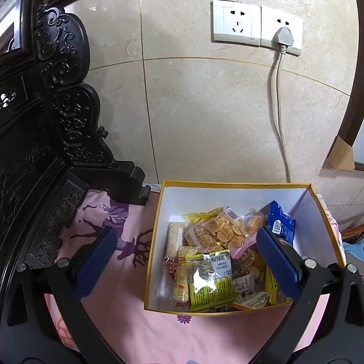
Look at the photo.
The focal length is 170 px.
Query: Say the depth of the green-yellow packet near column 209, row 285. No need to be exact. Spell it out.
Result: twenty-three centimetres
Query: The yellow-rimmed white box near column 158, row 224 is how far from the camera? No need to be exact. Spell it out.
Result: twenty-seven centimetres
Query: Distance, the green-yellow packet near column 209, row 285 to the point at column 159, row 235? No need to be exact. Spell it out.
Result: twelve centimetres
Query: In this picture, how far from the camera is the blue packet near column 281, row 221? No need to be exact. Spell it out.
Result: thirty centimetres
